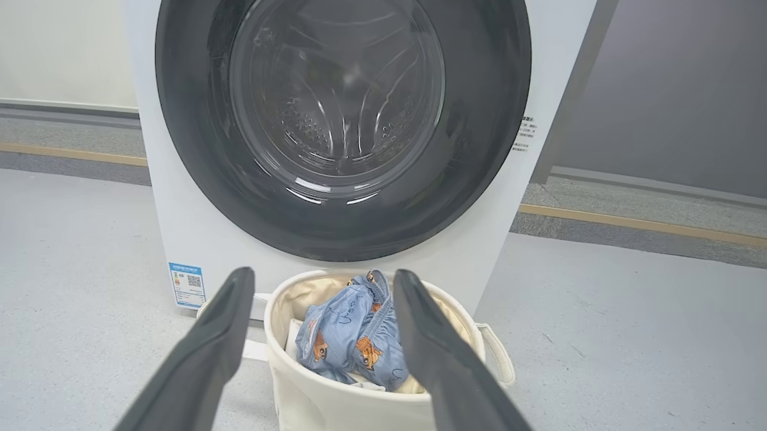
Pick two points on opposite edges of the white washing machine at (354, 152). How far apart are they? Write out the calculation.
Physical size ≈ 60.2 cm
Opposite edges: (146, 152), (540, 152)
Apparent size = 540 − 146 = 394 px
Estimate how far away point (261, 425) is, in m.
0.59
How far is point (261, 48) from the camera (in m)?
0.49
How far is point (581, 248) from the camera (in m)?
1.20
